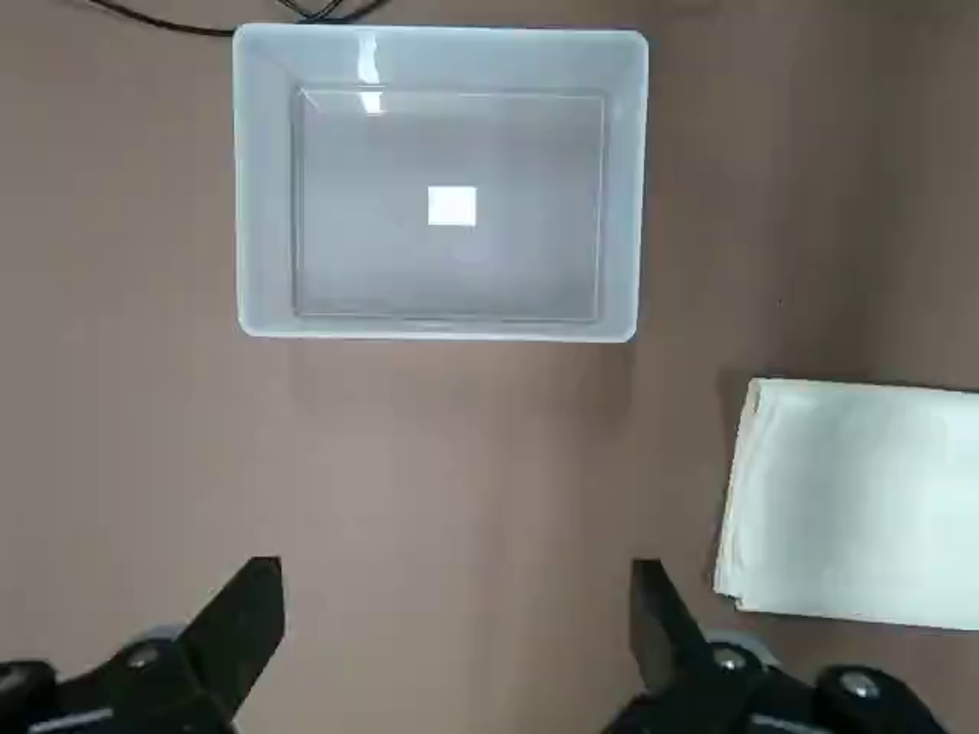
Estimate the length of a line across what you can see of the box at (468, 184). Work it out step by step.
Real size ≈ 32.7 cm
Opposite edges: (238, 180), (641, 188)
Apparent size = sqrt((641 - 238)^2 + (188 - 180)^2) = 403 px
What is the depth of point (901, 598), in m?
0.59
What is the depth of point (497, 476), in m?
0.59
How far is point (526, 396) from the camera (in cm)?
58.6
